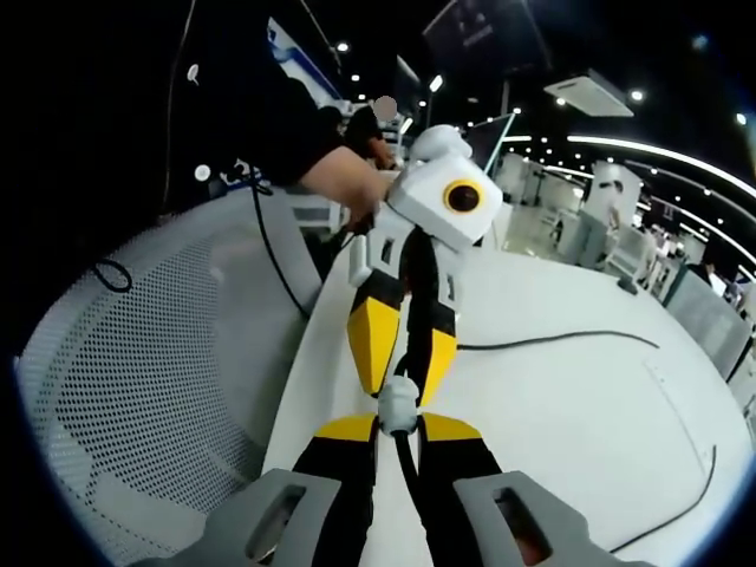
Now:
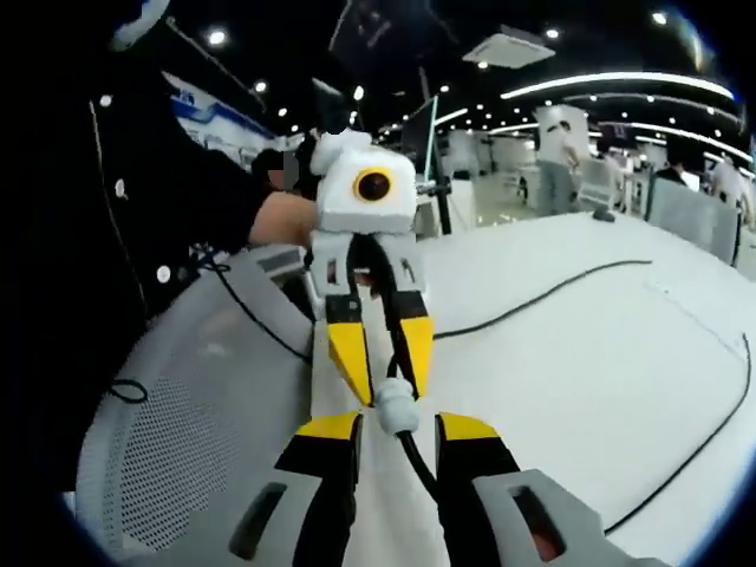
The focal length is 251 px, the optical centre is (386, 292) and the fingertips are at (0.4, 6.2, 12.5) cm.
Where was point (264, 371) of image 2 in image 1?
[260, 311]
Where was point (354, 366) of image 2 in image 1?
[379, 352]
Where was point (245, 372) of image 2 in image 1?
[241, 306]
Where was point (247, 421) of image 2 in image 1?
[225, 355]
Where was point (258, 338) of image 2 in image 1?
[268, 276]
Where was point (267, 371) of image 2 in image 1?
[264, 313]
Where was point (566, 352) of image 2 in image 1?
[560, 399]
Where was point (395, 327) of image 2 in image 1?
[423, 332]
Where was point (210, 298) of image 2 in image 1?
[233, 219]
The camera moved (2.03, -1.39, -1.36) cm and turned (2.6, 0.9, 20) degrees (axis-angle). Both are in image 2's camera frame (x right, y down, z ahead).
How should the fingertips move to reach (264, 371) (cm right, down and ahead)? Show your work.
Same point in image 1: (260, 311)
Lens distortion: too large to triangulate
Depth: about 24.8 cm
Right of the camera: about -13.8 cm
Down from the camera: about 8.9 cm
Offset = (right, down, depth) - fingertips = (-13.8, 8.9, 24.8) - (0.4, 6.2, 12.5) = (-14.2, 2.7, 12.3) cm
If I closed now, would that point be between the fingertips? no
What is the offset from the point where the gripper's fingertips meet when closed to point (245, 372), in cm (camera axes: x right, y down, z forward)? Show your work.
Same point in image 1: (241, 306)
Lens distortion: too large to triangulate
Depth: about 22.3 cm
Right of the camera: about -14.8 cm
Down from the camera: about 8.5 cm
Offset = (right, down, depth) - fingertips = (-14.8, 8.5, 22.3) - (0.4, 6.2, 12.5) = (-15.2, 2.3, 9.8) cm
If I closed now, would that point be between the fingertips? no
